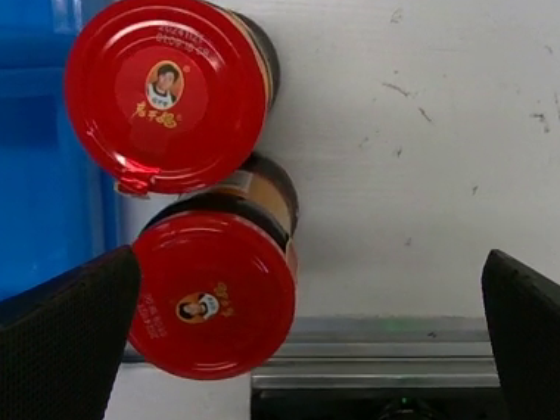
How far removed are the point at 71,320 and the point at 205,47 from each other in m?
0.101

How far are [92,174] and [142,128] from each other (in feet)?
0.346

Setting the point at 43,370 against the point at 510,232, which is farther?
the point at 510,232

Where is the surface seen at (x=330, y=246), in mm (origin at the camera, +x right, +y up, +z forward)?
(31, -22, 346)

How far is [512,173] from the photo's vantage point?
328 mm

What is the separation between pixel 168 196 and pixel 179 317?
13.7 cm

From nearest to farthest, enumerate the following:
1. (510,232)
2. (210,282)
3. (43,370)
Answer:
(43,370)
(210,282)
(510,232)

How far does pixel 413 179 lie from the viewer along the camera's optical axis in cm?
33.2

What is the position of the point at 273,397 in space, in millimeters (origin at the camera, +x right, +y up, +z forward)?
(-4, -120, 374)

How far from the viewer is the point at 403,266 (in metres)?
0.348

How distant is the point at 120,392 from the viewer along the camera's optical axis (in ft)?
1.220

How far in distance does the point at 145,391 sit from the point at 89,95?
0.236m

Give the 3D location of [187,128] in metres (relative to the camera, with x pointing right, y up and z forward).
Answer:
(-0.030, 0.027, 0.192)

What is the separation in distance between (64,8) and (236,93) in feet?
0.390

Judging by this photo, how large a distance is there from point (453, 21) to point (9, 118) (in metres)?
0.249

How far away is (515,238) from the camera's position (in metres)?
0.340

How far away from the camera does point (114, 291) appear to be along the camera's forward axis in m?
0.138

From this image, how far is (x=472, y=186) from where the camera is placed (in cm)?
33.2

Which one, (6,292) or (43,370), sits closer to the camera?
(43,370)

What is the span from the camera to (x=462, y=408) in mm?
367

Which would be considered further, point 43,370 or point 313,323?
point 313,323

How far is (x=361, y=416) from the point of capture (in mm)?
374

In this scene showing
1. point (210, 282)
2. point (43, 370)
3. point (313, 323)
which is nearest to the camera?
point (43, 370)
